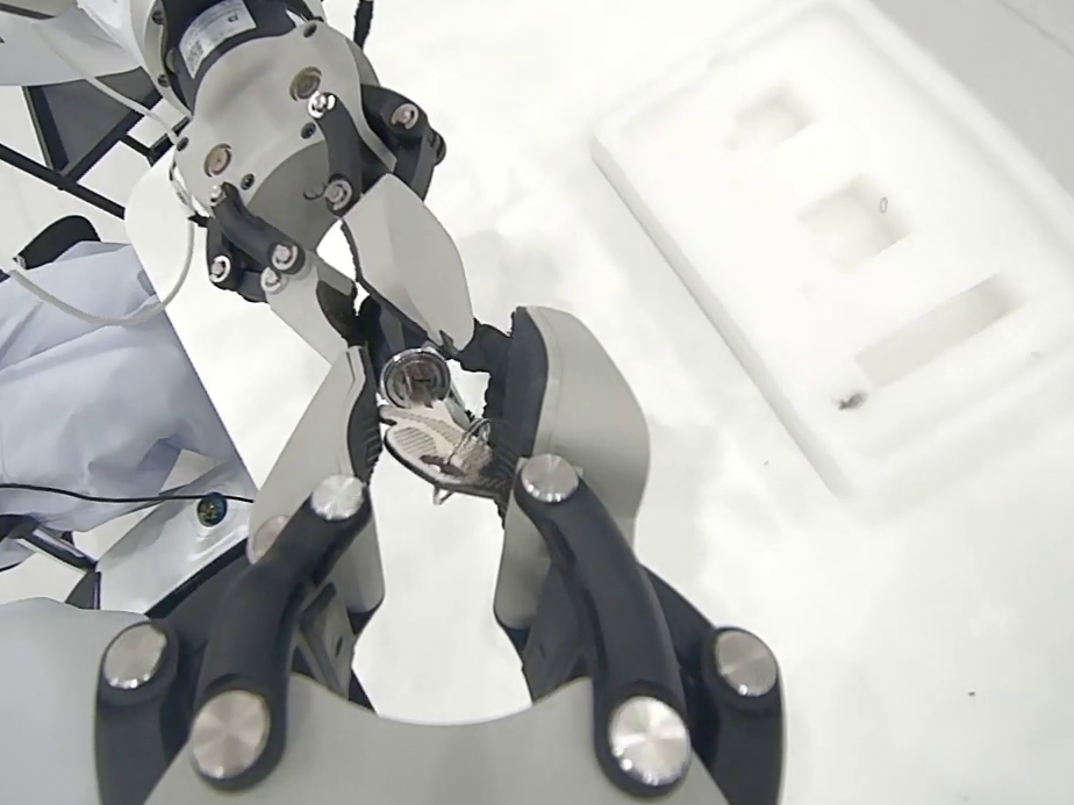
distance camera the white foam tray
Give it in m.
0.338

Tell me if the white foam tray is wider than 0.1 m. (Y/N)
Y

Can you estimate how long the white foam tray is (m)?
0.329

